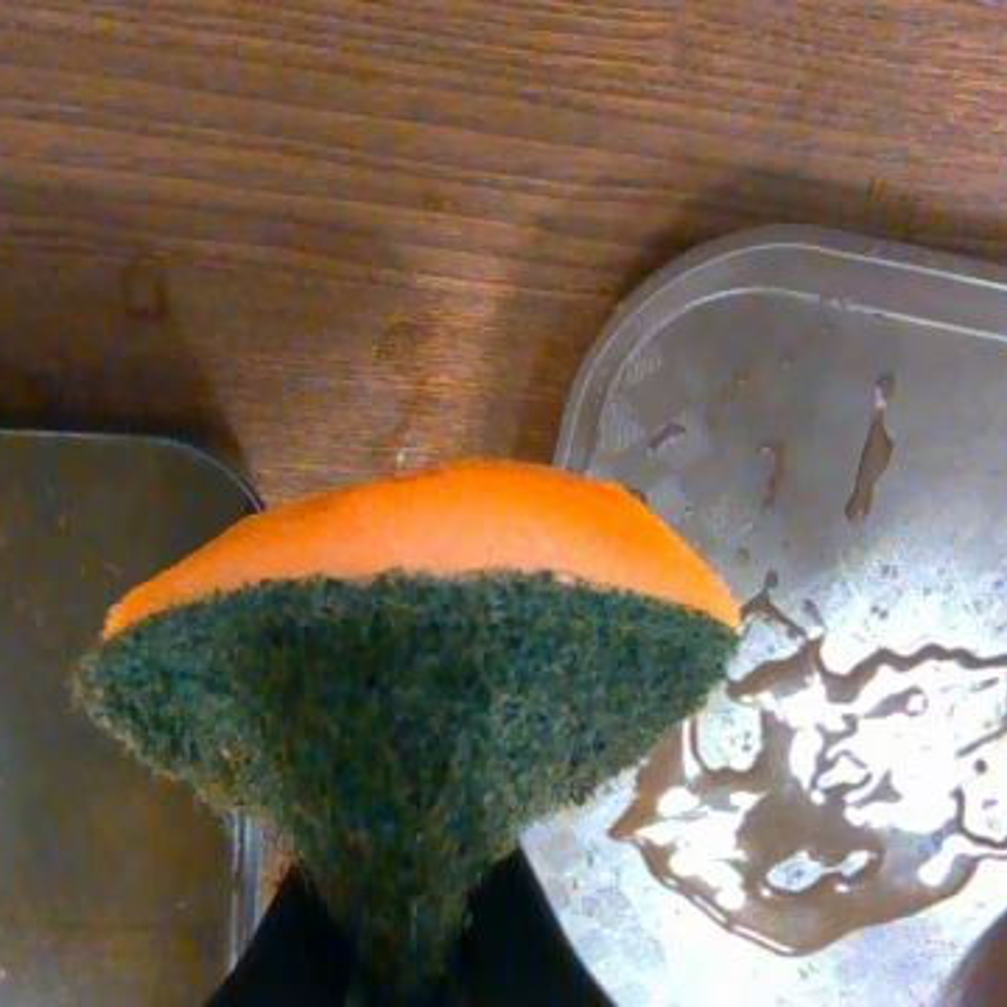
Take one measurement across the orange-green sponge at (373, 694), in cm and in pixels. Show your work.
Physical size: about 4.2 cm
Edges: (252, 818), (586, 480)
Size in the image = sqrt((586 - 252)^2 + (818 - 480)^2) = 475 px
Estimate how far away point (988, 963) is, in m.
0.30
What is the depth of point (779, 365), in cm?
22.2
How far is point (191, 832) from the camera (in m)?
0.25
